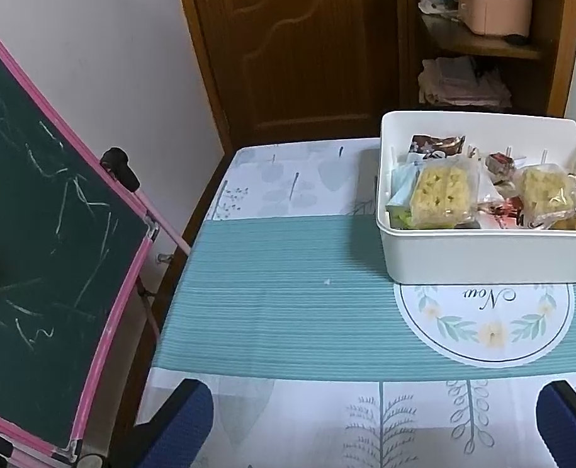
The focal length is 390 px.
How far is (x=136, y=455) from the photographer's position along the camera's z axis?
73 mm

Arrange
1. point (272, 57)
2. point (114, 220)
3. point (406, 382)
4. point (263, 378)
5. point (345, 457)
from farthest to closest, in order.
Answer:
point (272, 57) > point (114, 220) > point (263, 378) > point (406, 382) > point (345, 457)

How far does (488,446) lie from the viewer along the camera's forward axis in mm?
257

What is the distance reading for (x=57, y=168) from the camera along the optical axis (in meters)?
0.627

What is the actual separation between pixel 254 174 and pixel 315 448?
43.2 centimetres

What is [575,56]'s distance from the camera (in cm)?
69.3

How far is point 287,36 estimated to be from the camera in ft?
4.833

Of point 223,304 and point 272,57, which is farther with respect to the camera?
point 272,57

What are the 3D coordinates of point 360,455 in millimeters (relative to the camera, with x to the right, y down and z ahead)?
(54, 186, 284)

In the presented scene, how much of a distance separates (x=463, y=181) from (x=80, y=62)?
3.505 feet

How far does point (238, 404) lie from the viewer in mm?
346

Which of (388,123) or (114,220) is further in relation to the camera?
(114,220)

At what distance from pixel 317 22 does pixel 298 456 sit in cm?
153.5

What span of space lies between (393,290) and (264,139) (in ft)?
5.128

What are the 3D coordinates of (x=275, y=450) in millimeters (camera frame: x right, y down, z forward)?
(-18, 188, 305)

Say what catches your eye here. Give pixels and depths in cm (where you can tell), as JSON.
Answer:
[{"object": "white bin", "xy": [512, 257], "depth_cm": 33.0}, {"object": "teal band", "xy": [272, 301]}]

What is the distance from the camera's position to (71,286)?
60.3 centimetres

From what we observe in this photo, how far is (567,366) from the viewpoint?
0.282m
